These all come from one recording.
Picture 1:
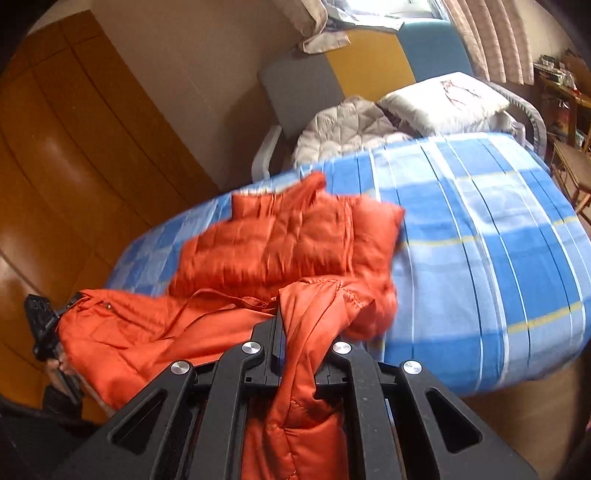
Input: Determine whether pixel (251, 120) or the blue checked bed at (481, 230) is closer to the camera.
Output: the blue checked bed at (481, 230)
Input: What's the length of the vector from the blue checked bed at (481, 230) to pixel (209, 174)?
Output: ~78.3 inches
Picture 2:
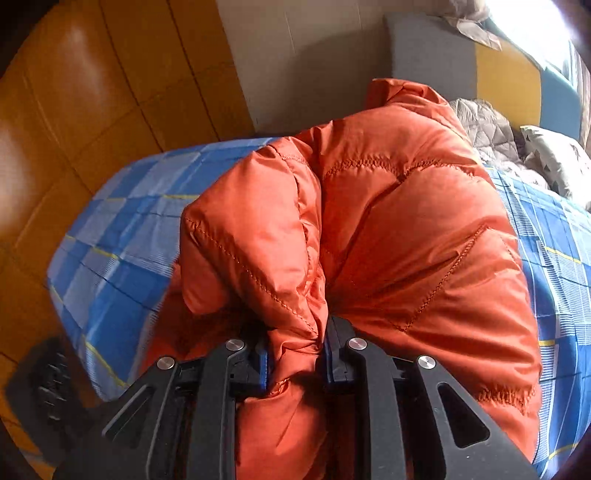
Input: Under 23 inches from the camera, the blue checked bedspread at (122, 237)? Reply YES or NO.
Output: YES
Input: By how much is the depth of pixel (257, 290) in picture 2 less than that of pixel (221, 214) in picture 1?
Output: 23.2 inches
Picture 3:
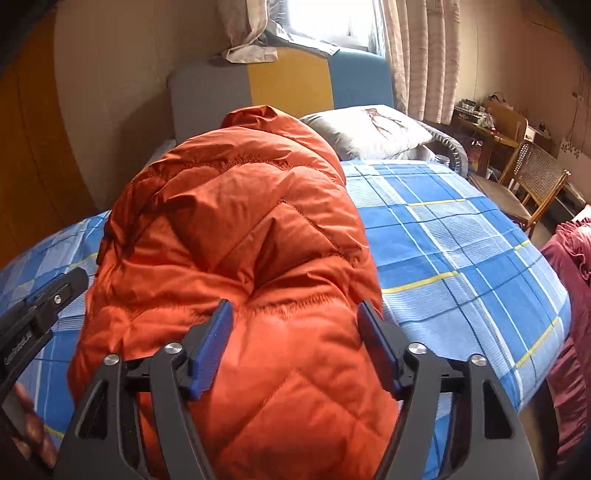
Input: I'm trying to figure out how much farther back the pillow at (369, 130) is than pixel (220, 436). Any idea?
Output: ~24.0 inches
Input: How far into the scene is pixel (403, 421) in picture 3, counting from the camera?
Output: ~1.7 inches
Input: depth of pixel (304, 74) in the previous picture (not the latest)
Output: ~42.2 inches
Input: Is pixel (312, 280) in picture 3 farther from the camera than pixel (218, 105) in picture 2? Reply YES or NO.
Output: NO
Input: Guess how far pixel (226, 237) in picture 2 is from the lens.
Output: ~3.2 inches
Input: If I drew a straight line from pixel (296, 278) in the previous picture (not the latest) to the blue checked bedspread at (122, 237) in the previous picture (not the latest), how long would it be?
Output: ~16.8 inches
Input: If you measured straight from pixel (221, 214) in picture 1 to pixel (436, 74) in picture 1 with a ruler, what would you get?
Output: ~46.1 inches
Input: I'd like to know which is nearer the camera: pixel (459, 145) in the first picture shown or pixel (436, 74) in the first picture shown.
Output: pixel (459, 145) in the first picture shown
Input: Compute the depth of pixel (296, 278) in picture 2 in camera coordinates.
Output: ~3.3 inches
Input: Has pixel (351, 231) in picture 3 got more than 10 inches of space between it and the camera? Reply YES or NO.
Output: NO
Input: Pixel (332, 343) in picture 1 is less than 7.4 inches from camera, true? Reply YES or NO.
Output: YES
